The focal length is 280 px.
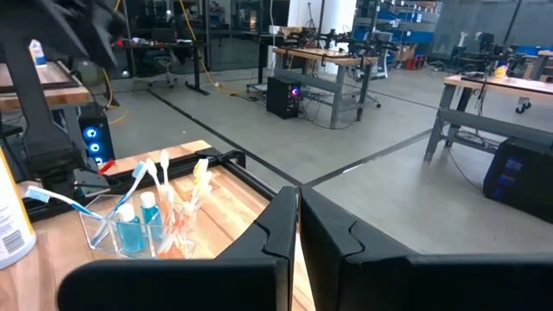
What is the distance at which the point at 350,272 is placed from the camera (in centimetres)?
6.1

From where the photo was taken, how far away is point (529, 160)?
202.7 centimetres

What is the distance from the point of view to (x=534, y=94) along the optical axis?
6.879ft

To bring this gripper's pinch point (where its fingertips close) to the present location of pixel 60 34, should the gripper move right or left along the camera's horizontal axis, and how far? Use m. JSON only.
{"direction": "left", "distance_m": 0.212}

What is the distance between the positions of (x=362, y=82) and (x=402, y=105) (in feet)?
4.209

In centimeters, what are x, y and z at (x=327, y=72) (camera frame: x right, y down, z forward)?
(69.0, -105.3, 372.1)

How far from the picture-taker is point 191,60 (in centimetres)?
513.1

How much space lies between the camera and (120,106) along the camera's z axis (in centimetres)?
388.5

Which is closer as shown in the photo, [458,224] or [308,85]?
[458,224]

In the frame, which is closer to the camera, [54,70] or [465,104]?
[54,70]

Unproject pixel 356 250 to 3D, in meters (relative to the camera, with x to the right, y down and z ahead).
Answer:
(0.018, 0.022, 0.062)

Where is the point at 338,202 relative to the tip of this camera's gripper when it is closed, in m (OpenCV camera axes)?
(0.471, 0.361, 2.028)

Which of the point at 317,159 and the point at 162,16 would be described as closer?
the point at 317,159

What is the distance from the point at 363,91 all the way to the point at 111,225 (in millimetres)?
3678

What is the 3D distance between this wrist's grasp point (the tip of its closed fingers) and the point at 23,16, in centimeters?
32.1

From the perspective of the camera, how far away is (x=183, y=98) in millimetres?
4380

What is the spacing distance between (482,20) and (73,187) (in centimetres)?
663.8

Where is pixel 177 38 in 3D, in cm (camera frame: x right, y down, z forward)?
(-158.2, -185.6, 455.6)

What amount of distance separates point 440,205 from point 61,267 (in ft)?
7.846

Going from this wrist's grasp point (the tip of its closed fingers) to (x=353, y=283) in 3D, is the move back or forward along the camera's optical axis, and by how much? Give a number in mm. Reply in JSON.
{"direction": "back", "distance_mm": 50}

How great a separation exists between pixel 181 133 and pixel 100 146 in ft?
3.977

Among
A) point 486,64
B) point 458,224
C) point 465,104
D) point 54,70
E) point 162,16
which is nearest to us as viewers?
point 54,70

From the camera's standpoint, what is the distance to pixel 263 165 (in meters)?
2.592

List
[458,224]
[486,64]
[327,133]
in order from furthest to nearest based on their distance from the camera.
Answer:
[327,133], [486,64], [458,224]

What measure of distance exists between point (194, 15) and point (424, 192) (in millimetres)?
4476

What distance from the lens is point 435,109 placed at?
4503mm

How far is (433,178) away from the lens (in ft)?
8.377
